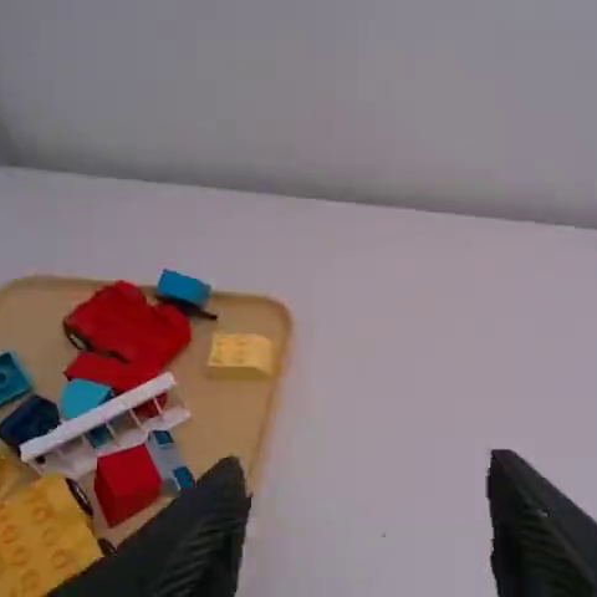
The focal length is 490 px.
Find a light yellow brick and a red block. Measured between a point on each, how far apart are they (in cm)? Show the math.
Light yellow brick: at (241, 355), depth ≈ 37.6 cm
Red block: at (127, 483), depth ≈ 29.8 cm
Gap in the image plane ≈ 8.8 cm
Depth gap = 37.6 - 29.8 = 7.8 cm
Distance = √(gap in the image plane² + depth gap²) = √(8.8² + 7.8²) = 11.8 cm
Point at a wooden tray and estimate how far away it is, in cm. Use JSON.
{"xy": [271, 374], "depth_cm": 38.5}
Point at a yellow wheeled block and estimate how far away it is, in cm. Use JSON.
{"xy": [36, 539], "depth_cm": 27.6}
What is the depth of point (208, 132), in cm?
53.3
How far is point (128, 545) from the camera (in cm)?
6.1
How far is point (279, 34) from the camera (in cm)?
45.0
